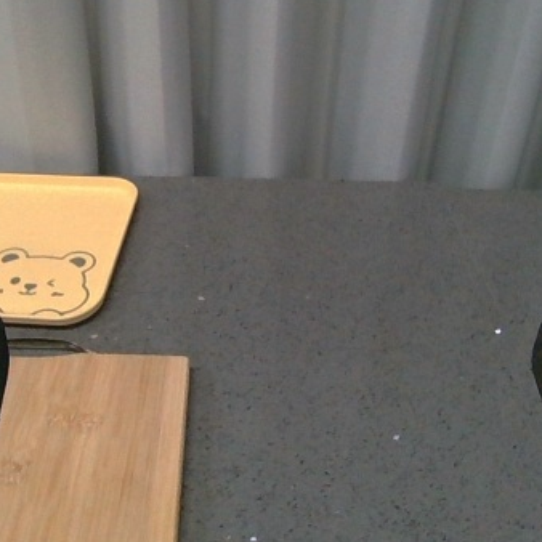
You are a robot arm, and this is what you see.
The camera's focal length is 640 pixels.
> Which way is the board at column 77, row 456, left or right of the gripper jaws? Reply in plain English.
left
> Ignoring left-right and up-down, how far ahead of the fingers along the gripper's axis is the board (centimetres)? Reply in plain English.
18.3 cm forward.
